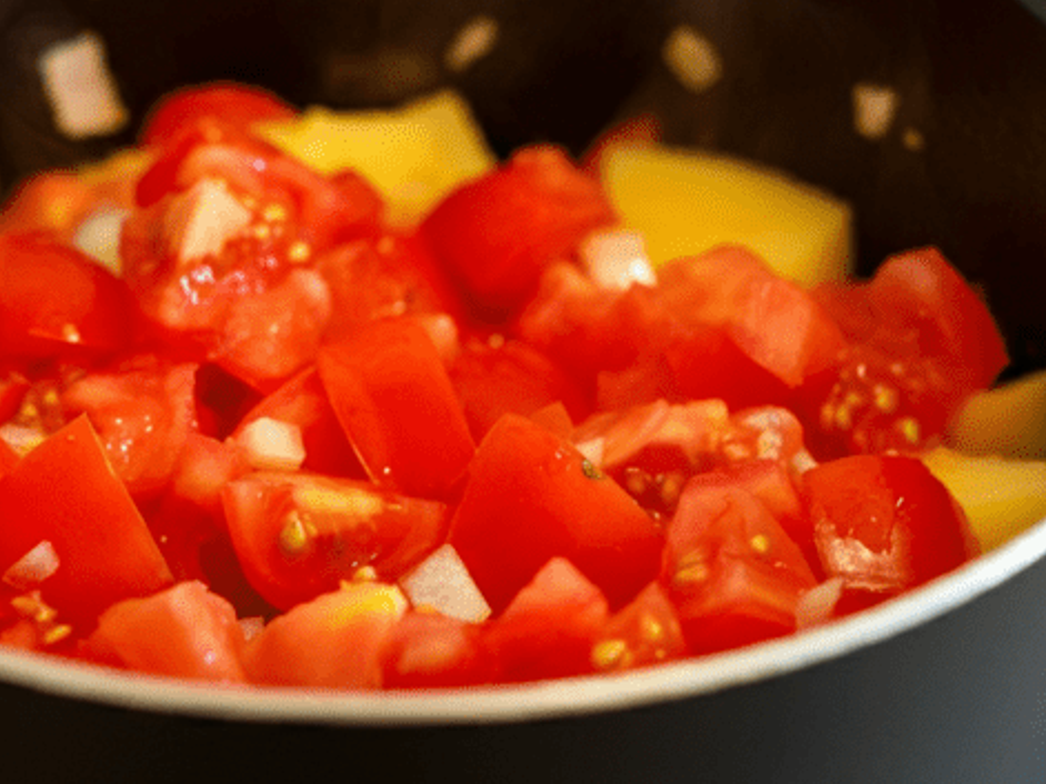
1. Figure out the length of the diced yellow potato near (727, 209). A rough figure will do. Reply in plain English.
Looks like 4 cm.
